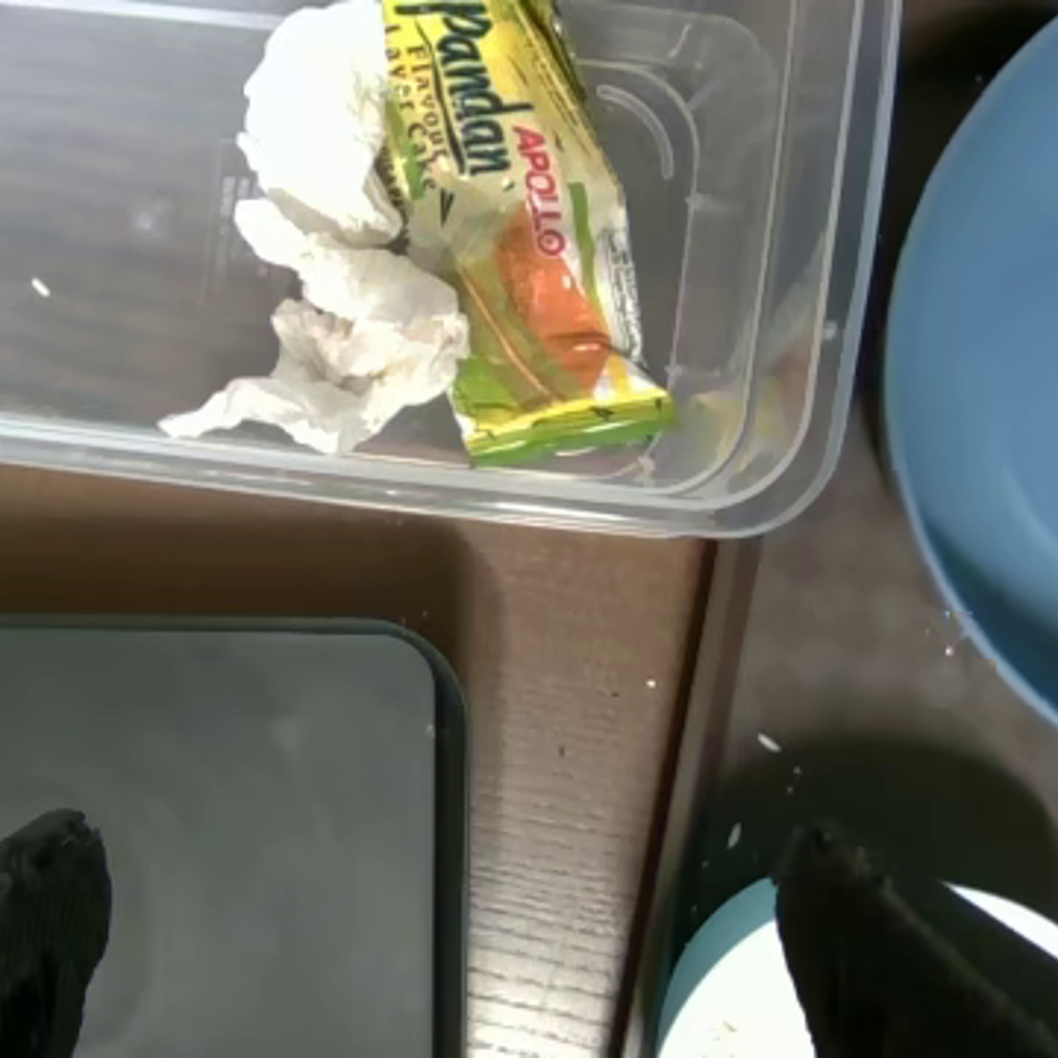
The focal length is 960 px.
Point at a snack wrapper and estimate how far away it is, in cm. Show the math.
Position in the image: (495, 163)
Edge pixels: (409, 252), (620, 186)
Size in the image = √((620 − 409)² + (252 − 186)²) = 221 px
Physical size ≈ 5.4 cm
Depth = focal length × physical size / size in the image = 960 × 5.4 / 221 = 23.5 cm
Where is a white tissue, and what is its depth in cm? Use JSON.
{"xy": [377, 336], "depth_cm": 22.7}
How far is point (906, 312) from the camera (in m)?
0.252
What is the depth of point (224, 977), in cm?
27.2
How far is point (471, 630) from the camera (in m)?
0.268
